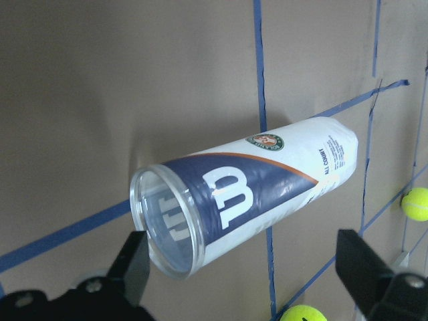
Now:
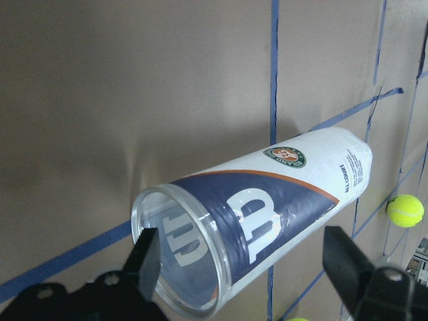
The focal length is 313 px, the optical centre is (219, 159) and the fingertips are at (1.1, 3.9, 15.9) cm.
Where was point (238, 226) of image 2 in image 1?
[212, 197]
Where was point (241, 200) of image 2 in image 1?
[215, 176]
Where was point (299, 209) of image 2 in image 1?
[273, 186]
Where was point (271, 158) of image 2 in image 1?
[250, 143]
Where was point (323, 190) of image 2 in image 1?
[299, 171]
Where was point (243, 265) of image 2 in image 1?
[215, 229]
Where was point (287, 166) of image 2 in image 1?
[265, 150]
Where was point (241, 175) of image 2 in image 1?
[219, 156]
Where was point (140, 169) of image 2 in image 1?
[136, 154]
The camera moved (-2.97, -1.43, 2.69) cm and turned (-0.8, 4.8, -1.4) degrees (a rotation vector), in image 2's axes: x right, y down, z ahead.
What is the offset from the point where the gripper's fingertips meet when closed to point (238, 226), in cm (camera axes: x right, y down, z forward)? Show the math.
Same point in image 1: (212, 197)
Lens distortion: small
Without the rotation = (212, 197) rotated by (0.8, -4.8, 1.4) degrees = (185, 192)
Parallax in x = 185 - 238 = -53 px
Pixels from centre = 185 - 219 = -34 px
Depth = (focal length * move right - pixels from centre * move ahead) / parallax = (313 * (-2.97) - (-34) * 2.69) / (-53) = (-929.61 - (-91.46)) / (-53) = -838.15 / (-53) = 15.8 cm
Right of the camera = (x - centre x) * depth / focal length = (238 - 219) * 15.8 / 313 = 1.0 cm
Down from the camera = (y - centre y) * depth / focal length = (226 - 159) * 15.8 / 313 = 3.4 cm
From the fingertips = (right, down, depth) - fingertips = (1.0, 3.4, 15.8) - (1.1, 3.9, 15.9) = (-0.1, -0.5, -0.1) cm
Would the fingertips close on that exact spot? yes
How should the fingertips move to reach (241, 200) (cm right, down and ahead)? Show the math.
Same point in image 1: (215, 176)
Lens distortion: small
Without the rotation = (215, 176) rotated by (0.8, -4.8, 1.4) degrees = (188, 171)
Parallax in x = 188 - 241 = -53 px
Pixels from centre = 188 - 219 = -31 px
Depth = (focal length * move right - pixels from centre * move ahead) / parallax = (313 * (-2.97) - (-31) * 2.69) / (-53) = (-929.61 - (-83.39)) / (-53) = -846.22 / (-53) = 16.0 cm
Right of the camera = (x - centre x) * depth / focal length = (241 - 219) * 16.0 / 313 = 1.1 cm
Down from the camera = (y - centre y) * depth / focal length = (200 - 159) * 16.0 / 313 = 2.1 cm
From the fingertips = (right, down, depth) - fingertips = (1.1, 2.1, 16.0) - (1.1, 3.9, 15.9) = (0.0, -1.8, 0.1) cm
Would the fingertips close on that exact spot? maybe
